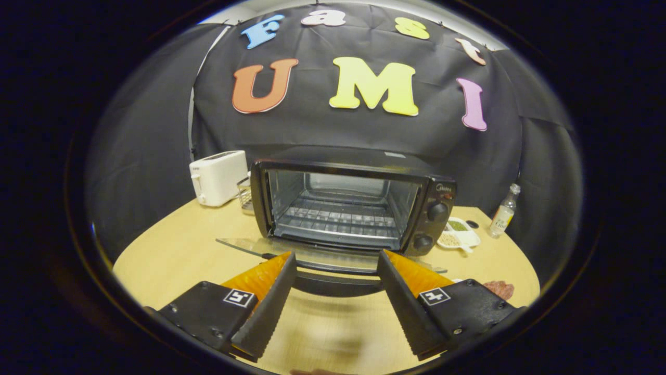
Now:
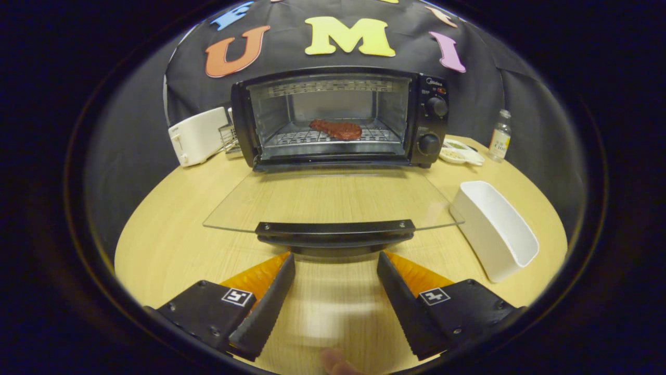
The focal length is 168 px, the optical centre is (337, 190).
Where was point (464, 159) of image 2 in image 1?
[458, 244]
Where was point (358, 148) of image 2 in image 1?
[359, 241]
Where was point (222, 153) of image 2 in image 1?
[238, 202]
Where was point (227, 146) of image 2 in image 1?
[243, 194]
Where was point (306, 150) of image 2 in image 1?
[315, 235]
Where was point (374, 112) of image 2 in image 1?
[385, 191]
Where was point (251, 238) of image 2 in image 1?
hidden
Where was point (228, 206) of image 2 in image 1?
[242, 269]
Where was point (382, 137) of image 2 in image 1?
[384, 226]
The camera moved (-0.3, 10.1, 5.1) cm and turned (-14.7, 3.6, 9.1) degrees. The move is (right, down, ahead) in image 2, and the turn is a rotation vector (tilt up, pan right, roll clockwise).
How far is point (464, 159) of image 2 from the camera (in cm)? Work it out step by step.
In image 1: (458, 244)
Lens distortion: too large to triangulate
Estimated depth ≈ 29.8 cm
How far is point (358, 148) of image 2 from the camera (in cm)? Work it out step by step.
In image 1: (359, 241)
Lens distortion: too large to triangulate
Estimated depth ≈ 26.8 cm
